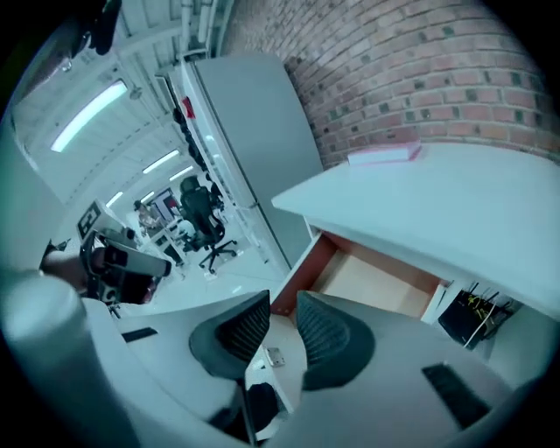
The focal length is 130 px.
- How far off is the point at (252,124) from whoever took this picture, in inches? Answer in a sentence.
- The point at (252,124) lies at roughly 22 in from the camera.
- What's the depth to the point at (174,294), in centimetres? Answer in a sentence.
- From the viewpoint of this photo, the point at (174,294) is 173 cm away.
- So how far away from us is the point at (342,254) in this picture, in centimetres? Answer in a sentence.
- Seen from the camera, the point at (342,254) lies at a depth of 40 cm.
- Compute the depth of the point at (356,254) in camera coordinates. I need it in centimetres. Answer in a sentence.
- Looking through the camera, the point at (356,254) is about 34 cm away.
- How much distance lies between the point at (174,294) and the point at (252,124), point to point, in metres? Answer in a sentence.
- The real-world distance between the point at (174,294) and the point at (252,124) is approximately 2.65 m.
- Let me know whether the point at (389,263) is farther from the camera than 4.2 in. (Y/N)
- Y
